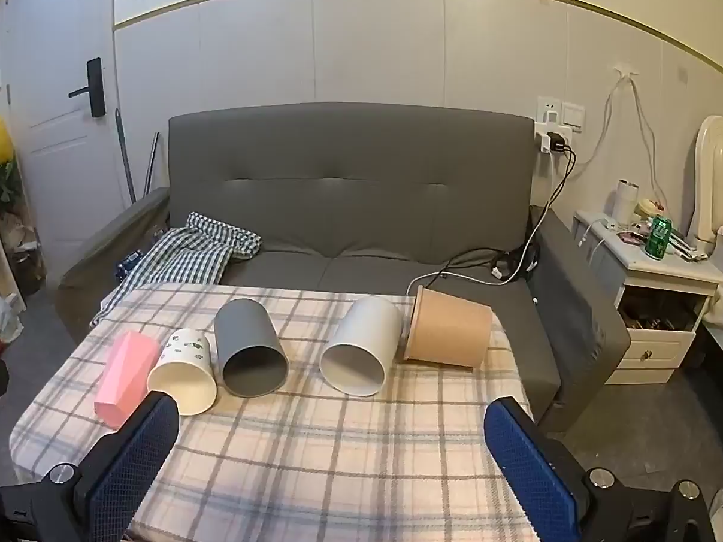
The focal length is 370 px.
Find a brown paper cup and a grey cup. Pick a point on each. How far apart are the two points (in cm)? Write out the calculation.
Brown paper cup: pixel (451, 329), depth ≈ 37.6 cm
Grey cup: pixel (254, 367), depth ≈ 40.2 cm
Offset across the image ≈ 21.7 cm
Depth offset = 40.2 − 37.6 = 2.6 cm
Total distance = √(offset across the image² + depth offset²) = √(21.7² + 2.6²) = 21.9 cm
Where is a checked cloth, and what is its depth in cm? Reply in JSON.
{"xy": [387, 494], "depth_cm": 27.9}
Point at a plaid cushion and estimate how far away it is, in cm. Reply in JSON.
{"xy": [191, 253], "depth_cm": 99.5}
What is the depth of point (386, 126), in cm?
94.8
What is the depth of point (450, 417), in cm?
34.9
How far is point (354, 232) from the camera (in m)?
1.074
